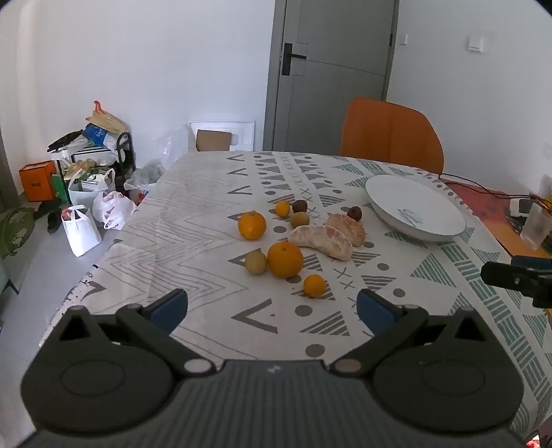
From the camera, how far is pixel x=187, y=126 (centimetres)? 158.8cm
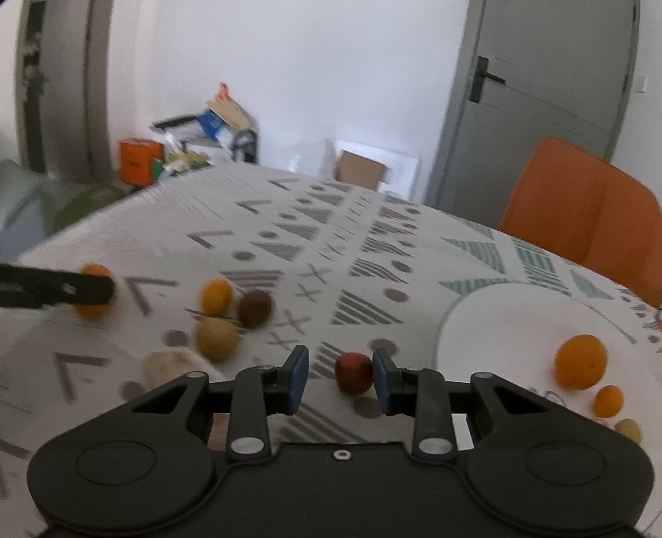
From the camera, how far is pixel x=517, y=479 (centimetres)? 4.0cm
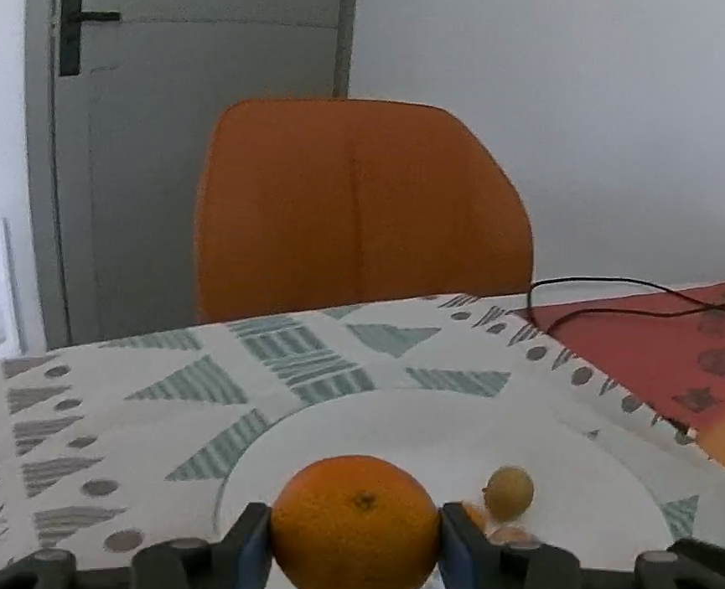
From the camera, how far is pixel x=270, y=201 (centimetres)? 71.9cm
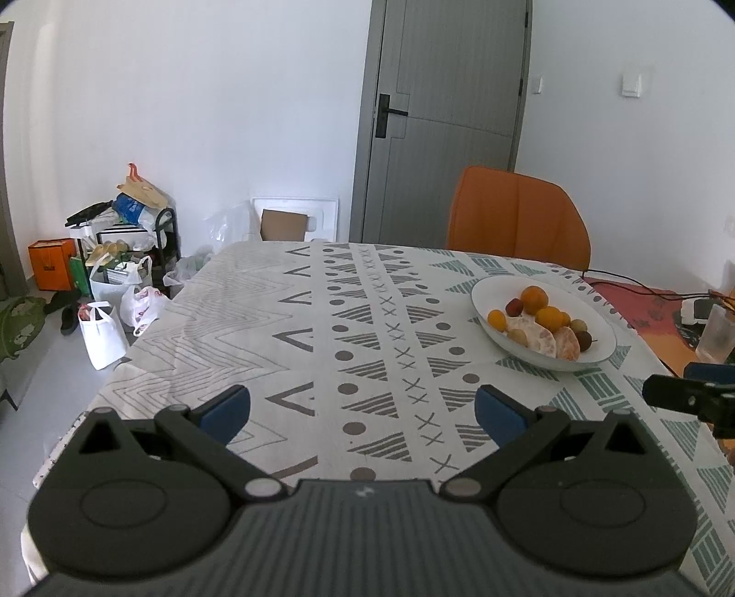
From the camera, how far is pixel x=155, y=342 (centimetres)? 32.6cm
